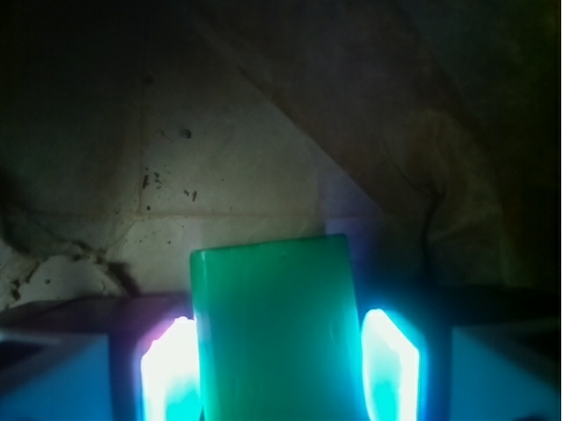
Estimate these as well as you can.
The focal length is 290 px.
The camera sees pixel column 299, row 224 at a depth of 3.6 inches.
